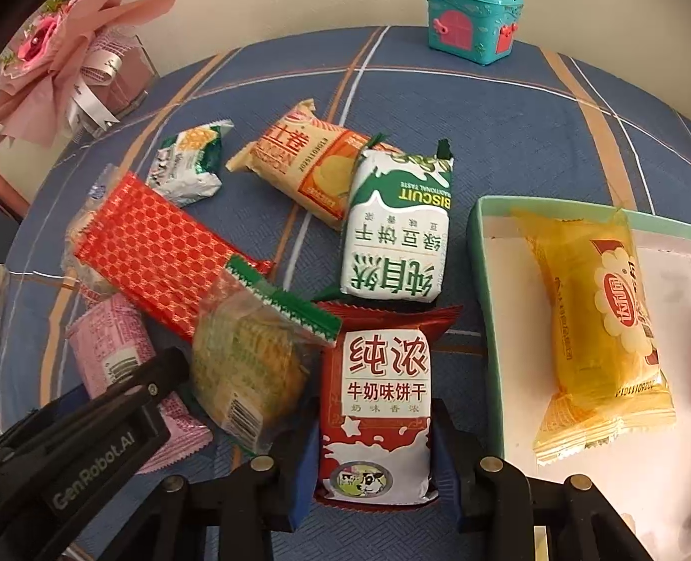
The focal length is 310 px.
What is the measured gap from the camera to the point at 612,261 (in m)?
0.08

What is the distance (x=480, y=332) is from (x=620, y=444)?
97 mm

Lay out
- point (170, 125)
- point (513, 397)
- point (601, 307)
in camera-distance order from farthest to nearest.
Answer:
point (170, 125) > point (513, 397) > point (601, 307)

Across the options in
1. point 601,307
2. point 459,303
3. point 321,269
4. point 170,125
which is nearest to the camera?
point 601,307

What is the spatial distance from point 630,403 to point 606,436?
0.74 inches

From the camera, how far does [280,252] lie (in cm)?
16.1

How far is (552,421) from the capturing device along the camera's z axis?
8.2 cm

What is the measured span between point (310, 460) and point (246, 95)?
11.46 inches

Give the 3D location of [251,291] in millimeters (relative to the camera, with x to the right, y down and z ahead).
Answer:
(-36, 3, 115)

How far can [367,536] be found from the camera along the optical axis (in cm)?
9.6

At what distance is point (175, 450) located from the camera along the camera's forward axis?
0.363ft

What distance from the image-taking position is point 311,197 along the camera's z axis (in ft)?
0.48

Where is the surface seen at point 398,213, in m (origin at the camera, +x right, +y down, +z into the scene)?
(0.020, -0.026, 0.116)

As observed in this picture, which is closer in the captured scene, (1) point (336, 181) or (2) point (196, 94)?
(1) point (336, 181)

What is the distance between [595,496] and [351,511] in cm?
9.7

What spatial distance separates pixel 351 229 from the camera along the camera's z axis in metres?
0.12

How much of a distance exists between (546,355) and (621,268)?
5.5 centimetres

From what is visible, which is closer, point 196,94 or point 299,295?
point 299,295

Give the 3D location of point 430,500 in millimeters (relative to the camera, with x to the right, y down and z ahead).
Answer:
(29, 76, 85)

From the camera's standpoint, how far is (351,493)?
3.41 inches

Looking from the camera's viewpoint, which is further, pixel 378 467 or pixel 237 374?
pixel 237 374

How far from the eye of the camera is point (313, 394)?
0.383 ft

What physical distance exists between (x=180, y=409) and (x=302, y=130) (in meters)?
0.15
